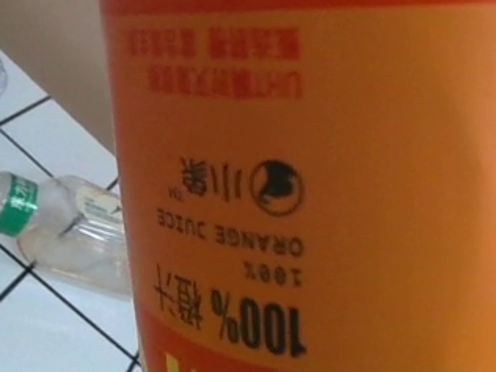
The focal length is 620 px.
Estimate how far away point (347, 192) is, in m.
0.047
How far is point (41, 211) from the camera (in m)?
0.465
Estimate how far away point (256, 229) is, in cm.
5.1
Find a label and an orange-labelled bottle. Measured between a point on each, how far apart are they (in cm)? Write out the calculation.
Label: at (22, 200), depth ≈ 41.8 cm
Orange-labelled bottle: at (396, 27), depth ≈ 4.4 cm
Gap in the image plane ≈ 18.4 cm
Depth gap = 41.8 - 4.4 = 37.4 cm
Total distance = √(gap in the image plane² + depth gap²) = √(18.4² + 37.4²) = 41.7 cm
